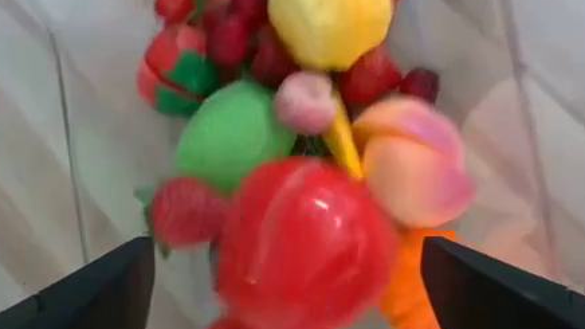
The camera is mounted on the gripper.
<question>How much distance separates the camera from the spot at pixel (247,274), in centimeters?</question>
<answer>About 14.1 centimeters.</answer>
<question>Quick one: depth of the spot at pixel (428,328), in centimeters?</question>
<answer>About 19.3 centimeters.</answer>
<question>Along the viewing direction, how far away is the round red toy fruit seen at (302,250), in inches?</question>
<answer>About 5.4 inches.</answer>
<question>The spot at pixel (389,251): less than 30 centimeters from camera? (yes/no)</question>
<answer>Yes.</answer>
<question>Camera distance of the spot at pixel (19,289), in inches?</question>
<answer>About 10.3 inches.</answer>
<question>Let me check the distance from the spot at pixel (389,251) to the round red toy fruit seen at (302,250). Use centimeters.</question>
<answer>About 3.6 centimeters.</answer>
